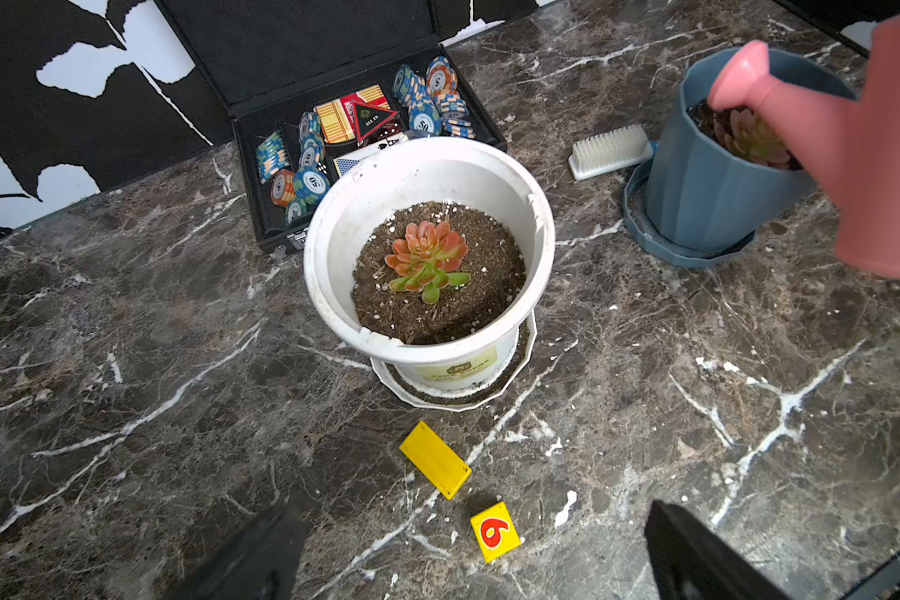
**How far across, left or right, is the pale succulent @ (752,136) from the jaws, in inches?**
Right 9.2 inches.

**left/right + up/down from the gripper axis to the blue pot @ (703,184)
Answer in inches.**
Right 7.5 inches and up 1.7 inches.

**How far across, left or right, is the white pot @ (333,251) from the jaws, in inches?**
Left 3.8 inches.

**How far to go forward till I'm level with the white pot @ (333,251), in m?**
0.184 metres.

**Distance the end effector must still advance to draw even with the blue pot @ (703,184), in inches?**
9.7 inches.

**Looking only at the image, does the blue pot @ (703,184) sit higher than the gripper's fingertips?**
Yes.

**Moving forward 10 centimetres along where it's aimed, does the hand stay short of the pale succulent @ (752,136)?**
Yes.

